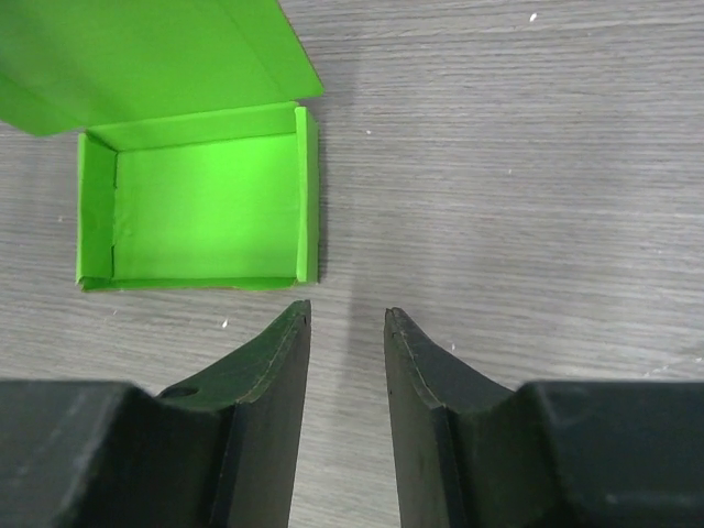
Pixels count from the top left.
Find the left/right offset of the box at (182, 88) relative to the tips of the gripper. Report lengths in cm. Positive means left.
+7.1

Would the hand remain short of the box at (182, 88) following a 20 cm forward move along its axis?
No

